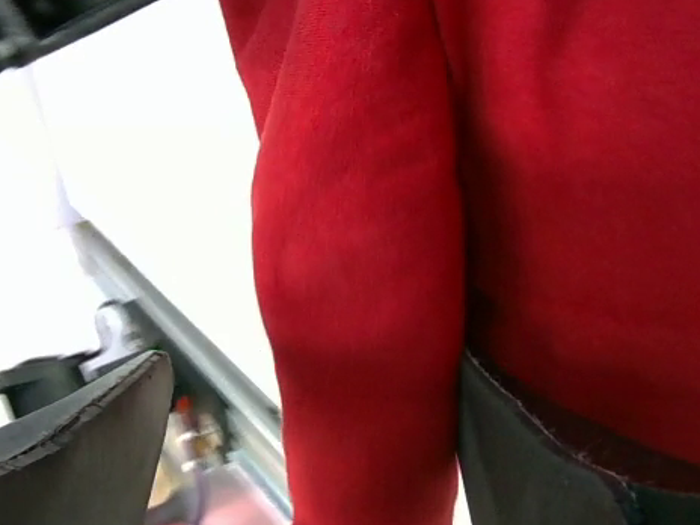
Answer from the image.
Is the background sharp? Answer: No, the background is blurry.
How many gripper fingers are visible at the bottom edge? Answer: Two.
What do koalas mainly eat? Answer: Eucalyptus leaves.
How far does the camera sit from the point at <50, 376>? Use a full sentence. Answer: The z-distance from the camera to the point at <50, 376> is 44.1 centimeters.
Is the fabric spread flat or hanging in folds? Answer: It is hanging in loose folds.
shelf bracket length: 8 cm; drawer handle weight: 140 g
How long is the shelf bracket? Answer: The shelf bracket is 8 cm long.
